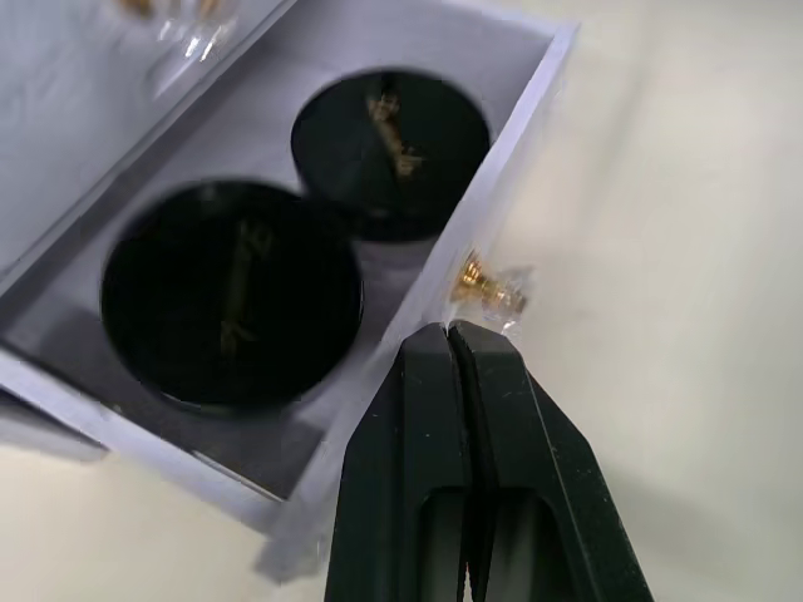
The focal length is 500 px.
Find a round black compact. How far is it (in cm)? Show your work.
Location: (232, 289)
Opposite edges: (143, 381), (315, 214)
Size in pixels = sqrt((315 - 143)^2 + (381 - 214)^2) = 240 px
Physical size ≈ 4.9 cm
Distance = focal length * physical size / size in pixels = 500 * 4.9 / 240 = 10.2 cm
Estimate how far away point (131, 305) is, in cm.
10.0
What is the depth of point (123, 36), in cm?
8.9
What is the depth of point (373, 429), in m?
0.066
